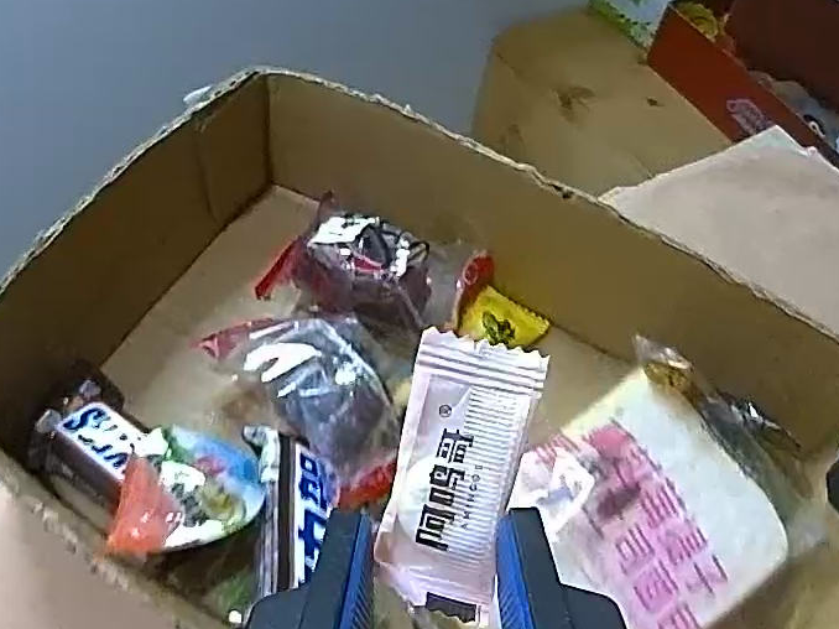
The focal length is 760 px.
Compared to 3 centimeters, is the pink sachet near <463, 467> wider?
no

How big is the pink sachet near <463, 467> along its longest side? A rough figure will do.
It measures roughly 4 centimeters.

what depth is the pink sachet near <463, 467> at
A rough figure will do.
It's about 12 centimeters away.

